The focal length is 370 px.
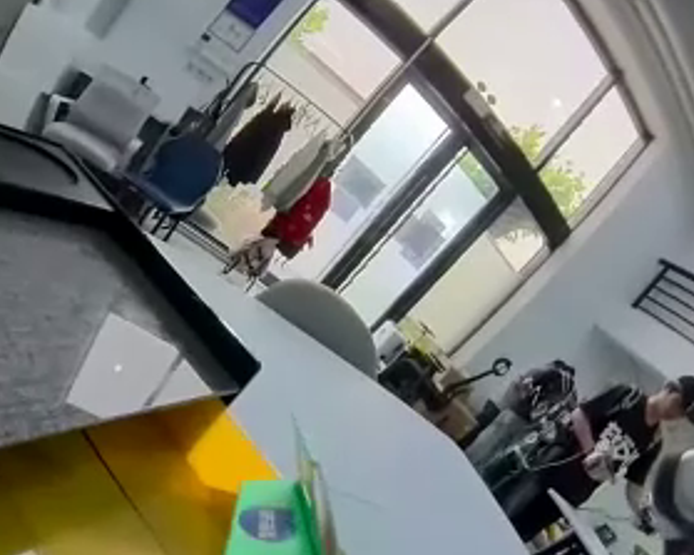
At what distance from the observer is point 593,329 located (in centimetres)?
473.2

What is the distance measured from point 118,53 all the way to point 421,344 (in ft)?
12.421

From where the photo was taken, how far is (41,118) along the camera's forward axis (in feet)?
7.054

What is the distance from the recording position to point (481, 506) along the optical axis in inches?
22.62

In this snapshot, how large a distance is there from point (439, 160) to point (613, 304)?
9.927ft

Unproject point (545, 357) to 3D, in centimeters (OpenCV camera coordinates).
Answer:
(258.7, 90.1, 466.7)

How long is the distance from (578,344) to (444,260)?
2282mm

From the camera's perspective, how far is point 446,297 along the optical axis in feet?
14.576

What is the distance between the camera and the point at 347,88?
341.8 centimetres

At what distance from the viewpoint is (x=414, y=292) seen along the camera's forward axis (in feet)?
14.089

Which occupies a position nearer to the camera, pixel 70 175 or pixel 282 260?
pixel 70 175

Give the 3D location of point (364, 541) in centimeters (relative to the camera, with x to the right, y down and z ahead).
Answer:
(2.3, 21.7, 26.6)

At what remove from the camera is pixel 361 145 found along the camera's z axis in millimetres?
3648

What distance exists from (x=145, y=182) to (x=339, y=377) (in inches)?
84.91

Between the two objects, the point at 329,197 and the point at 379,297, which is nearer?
the point at 329,197

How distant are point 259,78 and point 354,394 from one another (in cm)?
310.4

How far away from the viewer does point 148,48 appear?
262.1 cm

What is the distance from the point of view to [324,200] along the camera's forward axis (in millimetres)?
3170

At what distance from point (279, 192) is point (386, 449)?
2674mm

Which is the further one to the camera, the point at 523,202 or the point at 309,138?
the point at 523,202

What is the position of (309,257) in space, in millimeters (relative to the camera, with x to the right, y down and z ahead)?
(-371, -207, 3883)

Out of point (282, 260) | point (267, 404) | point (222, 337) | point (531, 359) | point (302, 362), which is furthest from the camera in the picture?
point (531, 359)

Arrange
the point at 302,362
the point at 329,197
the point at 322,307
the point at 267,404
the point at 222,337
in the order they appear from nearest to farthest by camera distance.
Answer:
1. the point at 222,337
2. the point at 267,404
3. the point at 302,362
4. the point at 322,307
5. the point at 329,197
